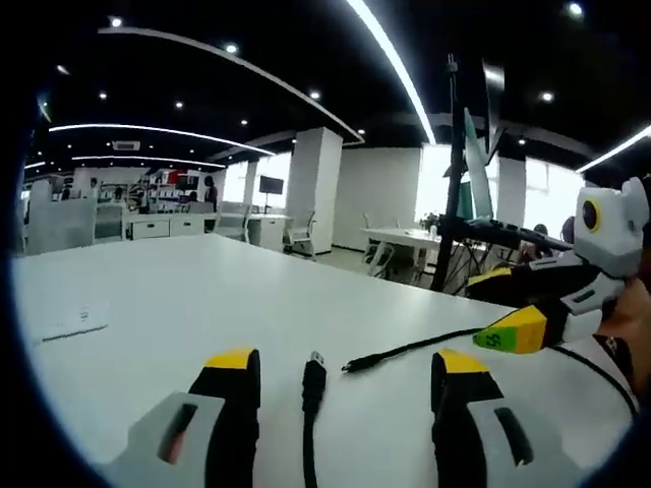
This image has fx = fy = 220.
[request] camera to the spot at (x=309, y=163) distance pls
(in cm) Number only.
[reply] 393.3
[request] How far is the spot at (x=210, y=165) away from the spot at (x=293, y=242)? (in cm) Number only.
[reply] 506.1
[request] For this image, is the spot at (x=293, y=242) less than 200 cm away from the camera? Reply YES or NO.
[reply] NO
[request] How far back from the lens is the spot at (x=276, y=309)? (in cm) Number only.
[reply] 25.7
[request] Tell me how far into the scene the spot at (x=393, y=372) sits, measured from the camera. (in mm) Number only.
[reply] 158
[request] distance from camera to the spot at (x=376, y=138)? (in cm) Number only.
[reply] 463.3
